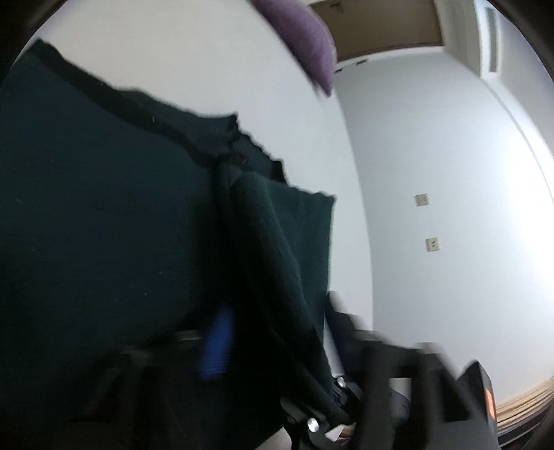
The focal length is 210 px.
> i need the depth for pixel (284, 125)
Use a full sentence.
Looking through the camera, pixel (284, 125) is about 29.2 centimeters away.
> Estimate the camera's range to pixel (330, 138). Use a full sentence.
Seen from the camera, pixel (330, 138) lies at a depth of 53.9 centimeters.
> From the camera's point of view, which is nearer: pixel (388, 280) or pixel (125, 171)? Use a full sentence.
Pixel (388, 280) and pixel (125, 171) differ in depth, and the closer of them is pixel (125, 171).
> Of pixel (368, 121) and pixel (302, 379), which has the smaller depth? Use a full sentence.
Comparing how far pixel (368, 121) and pixel (302, 379) are from the camera, the nearer is pixel (302, 379).
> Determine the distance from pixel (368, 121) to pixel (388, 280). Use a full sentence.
The distance from pixel (368, 121) to pixel (388, 280) is 147.4 centimeters.
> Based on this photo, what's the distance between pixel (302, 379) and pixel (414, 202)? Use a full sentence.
Measured in 3D, the distance from pixel (302, 379) to pixel (414, 202) is 160.9 centimeters.
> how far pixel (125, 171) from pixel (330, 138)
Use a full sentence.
Pixel (125, 171) and pixel (330, 138) sit about 56.2 centimeters from each other.
